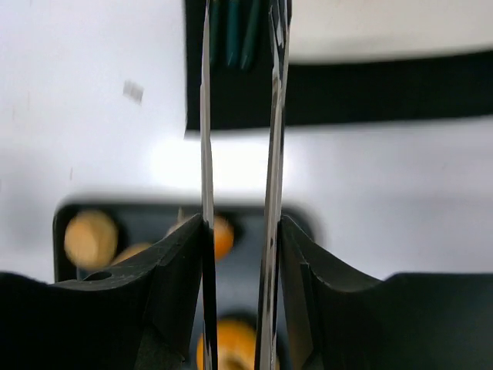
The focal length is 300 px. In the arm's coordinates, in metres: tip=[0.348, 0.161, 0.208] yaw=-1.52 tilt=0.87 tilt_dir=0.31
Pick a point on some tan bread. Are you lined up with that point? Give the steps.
Tan bread: at (91, 233)
Going straight down, the gripper lands at: (299, 193)
Offset right in the picture ≈ -0.243 m
Offset up in the picture ≈ -0.052 m
Picture right, in the arm's axes = (cos(yaw), sin(yaw)) = (cos(-1.52), sin(-1.52)) = (0.051, -0.999)
Picture up, in the arm's axes = (-sin(yaw), cos(yaw)) = (0.999, 0.051)
Move = offset right * picture right + offset up * picture up = -0.243 * (0.051, -0.999) + (-0.052) * (0.999, 0.051) = (-0.064, 0.240) m
New position = tip + move = (0.348, 0.161) + (-0.064, 0.240) = (0.284, 0.401) m
Distance to move = sqrt((-0.064)^2 + 0.240^2) = 0.248 m
Lined up (within 0.02 m)? 0.248 >= 0.02, so no
